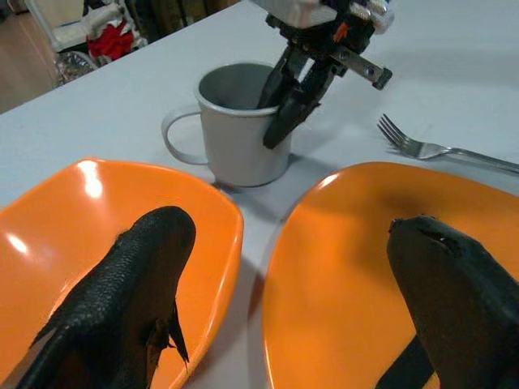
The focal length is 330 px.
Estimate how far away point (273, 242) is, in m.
0.262
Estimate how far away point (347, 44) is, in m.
0.198
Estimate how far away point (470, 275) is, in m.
0.067
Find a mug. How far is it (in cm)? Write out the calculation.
Pixel: (228, 92)
Endpoints: (209, 71), (240, 185)
Apparent span = sqrt((240 - 209)**2 + (185 - 71)**2) = 118 px
Real span ~ 9.7 cm
Depth = focal length * real span / apparent span = 330 * 9.7 / 118 = 27.1 cm
